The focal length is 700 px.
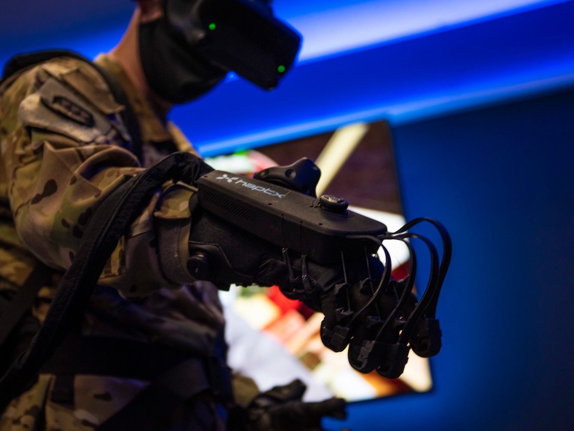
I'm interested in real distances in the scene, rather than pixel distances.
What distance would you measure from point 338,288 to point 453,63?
7.45 feet

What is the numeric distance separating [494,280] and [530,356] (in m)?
0.30

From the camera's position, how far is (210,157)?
3.10 meters

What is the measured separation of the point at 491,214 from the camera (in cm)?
281

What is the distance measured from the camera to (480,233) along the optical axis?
2.80 meters

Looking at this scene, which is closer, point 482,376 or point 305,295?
point 305,295

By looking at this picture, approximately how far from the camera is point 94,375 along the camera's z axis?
3.58 feet

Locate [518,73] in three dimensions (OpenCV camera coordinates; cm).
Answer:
(93, -57, 284)

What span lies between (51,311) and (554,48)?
2.44 metres

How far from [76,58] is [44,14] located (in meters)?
1.43

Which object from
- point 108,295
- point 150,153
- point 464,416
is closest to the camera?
point 108,295

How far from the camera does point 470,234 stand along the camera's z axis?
2.81 m

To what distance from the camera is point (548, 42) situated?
269cm

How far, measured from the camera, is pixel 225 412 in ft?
4.36

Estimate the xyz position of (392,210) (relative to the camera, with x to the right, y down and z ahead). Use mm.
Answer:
(408, -21, 2743)

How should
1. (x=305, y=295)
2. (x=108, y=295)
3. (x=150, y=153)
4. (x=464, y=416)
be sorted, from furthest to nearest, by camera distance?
1. (x=464, y=416)
2. (x=150, y=153)
3. (x=108, y=295)
4. (x=305, y=295)

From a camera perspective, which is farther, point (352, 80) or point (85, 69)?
point (352, 80)

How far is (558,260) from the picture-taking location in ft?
8.86

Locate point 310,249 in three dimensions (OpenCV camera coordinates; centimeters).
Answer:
(2, 3, 71)

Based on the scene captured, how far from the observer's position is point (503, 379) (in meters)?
2.62

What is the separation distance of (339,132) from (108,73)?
1.78 metres

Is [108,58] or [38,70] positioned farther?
[108,58]

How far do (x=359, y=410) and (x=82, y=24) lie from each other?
5.95 ft
